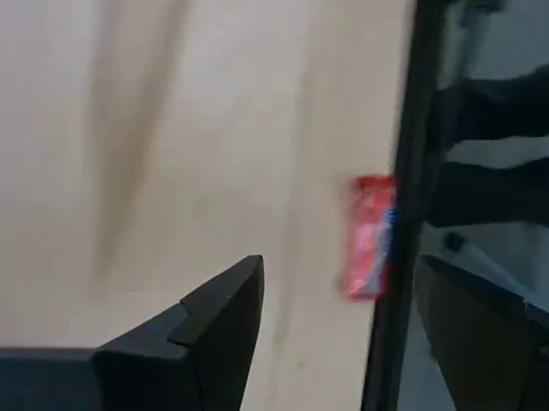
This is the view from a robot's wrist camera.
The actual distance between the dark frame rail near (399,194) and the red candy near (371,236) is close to 26 mm.
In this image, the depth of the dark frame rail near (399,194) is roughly 185 mm.
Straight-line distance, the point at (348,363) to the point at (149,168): 134 mm.
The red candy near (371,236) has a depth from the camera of 184 mm.
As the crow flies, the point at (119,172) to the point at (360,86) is 115 mm.
